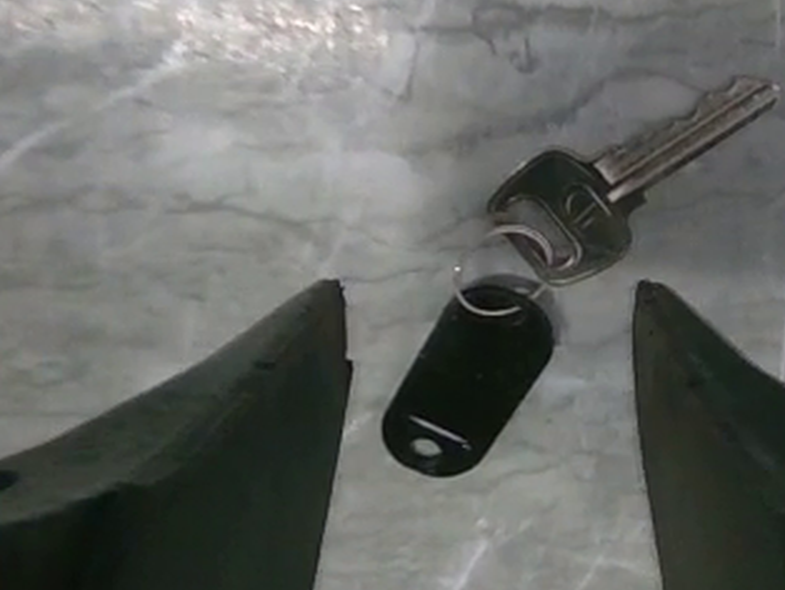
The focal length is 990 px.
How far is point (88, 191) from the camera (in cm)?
17.8
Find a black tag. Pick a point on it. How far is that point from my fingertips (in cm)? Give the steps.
Where the fingertips would meet: pixel (485, 307), depth ≈ 14.9 cm
Black tag: pixel (476, 371), depth ≈ 18.6 cm
Forward = object depth - fingertip depth = 18.6 - 14.9 = 3.7 cm
Right of the fingertips ≈ -0.3 cm
Down from the fingertips ≈ 1.7 cm
Distance = √(forward² + right² + down²) = √(3.7² + (-0.3)² + 1.7²) = 4.1 cm
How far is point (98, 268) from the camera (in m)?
0.185
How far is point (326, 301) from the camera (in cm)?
13.4
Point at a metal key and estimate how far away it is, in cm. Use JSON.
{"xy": [633, 166], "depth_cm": 16.9}
